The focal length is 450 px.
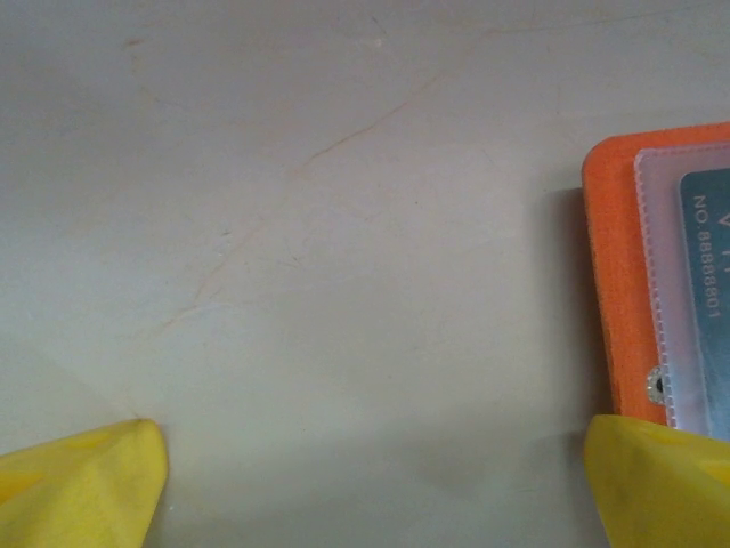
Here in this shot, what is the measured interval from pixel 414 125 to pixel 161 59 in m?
0.056

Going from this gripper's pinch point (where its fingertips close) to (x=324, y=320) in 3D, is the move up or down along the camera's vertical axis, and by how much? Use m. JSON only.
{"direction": "up", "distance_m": 0.025}

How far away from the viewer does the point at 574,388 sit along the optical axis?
0.103m

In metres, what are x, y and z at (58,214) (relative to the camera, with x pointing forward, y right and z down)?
(0.093, -0.064, -0.012)

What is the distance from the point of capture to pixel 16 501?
61 mm

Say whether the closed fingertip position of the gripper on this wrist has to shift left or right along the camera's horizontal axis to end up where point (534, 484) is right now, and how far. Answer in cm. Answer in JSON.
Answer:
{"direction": "right", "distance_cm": 3.7}

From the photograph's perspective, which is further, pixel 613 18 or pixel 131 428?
pixel 613 18

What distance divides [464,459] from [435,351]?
0.083 feet

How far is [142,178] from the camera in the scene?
0.094 metres

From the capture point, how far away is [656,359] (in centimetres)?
8.8

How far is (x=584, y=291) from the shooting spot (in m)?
0.103

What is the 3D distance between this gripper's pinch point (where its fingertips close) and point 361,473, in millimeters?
10

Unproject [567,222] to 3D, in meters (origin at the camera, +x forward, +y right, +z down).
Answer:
(0.103, 0.047, -0.012)

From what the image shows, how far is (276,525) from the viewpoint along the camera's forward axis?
96 mm

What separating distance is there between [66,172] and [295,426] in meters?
0.072

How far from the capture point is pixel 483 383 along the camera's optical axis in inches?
3.97

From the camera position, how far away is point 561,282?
0.103 metres

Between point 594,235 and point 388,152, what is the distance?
0.046m

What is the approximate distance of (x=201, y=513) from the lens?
95mm

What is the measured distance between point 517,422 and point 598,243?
4.3 centimetres

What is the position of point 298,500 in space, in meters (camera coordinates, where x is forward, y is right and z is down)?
(0.097, -0.015, 0.049)

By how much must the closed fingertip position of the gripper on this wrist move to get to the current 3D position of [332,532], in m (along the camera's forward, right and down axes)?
(0.004, -0.009, 0.022)

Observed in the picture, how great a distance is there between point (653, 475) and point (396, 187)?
71 millimetres
